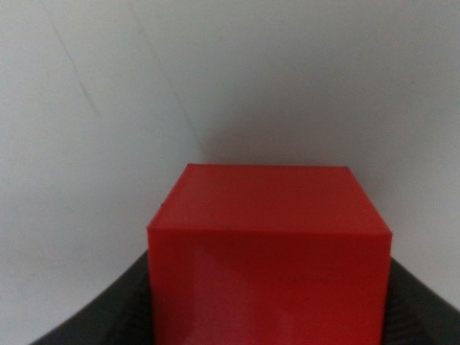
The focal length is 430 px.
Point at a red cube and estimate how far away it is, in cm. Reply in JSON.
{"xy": [266, 254], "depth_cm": 9.3}
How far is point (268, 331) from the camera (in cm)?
9.9
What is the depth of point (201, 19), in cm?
12.9
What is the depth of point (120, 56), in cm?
13.3
